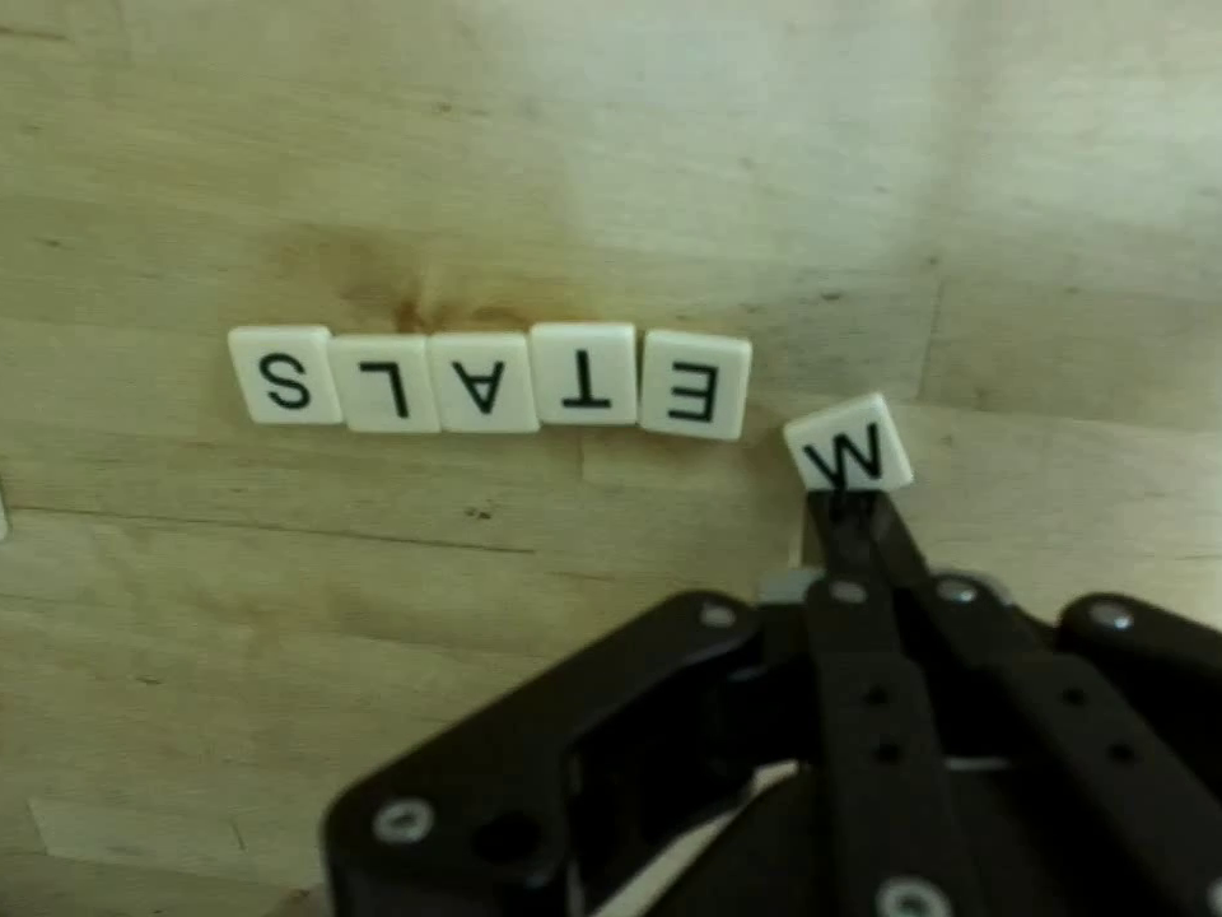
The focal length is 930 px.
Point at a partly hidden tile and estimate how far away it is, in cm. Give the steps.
Pixel: (844, 443)
Endpoints: (798, 470), (899, 435)
Size in pixels = sqrt((899 - 798)^2 + (470 - 435)^2) = 107 px
True size ≈ 1.9 cm
Distance from the camera = focal length * true size / size in pixels = 930 * 1.9 / 107 = 16.5 cm
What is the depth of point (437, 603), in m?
0.202
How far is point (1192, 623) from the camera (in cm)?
12.0
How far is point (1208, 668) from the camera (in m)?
0.109
